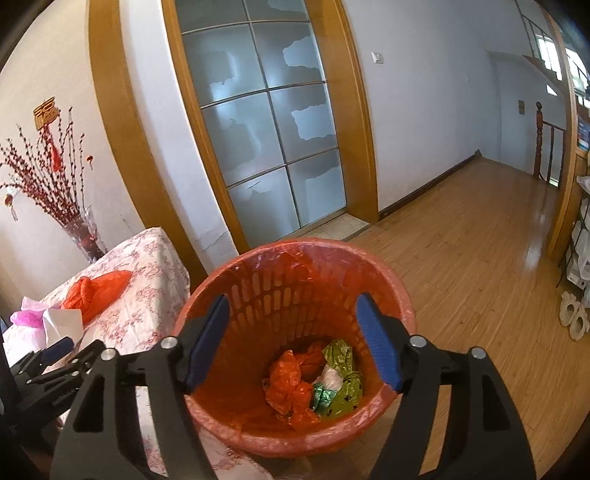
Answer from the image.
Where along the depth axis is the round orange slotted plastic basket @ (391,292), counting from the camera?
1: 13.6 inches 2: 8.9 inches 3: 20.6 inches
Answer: 2
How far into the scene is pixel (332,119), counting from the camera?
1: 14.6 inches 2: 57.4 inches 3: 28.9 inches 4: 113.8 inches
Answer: 2
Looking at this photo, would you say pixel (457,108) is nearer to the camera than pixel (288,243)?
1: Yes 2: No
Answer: 2
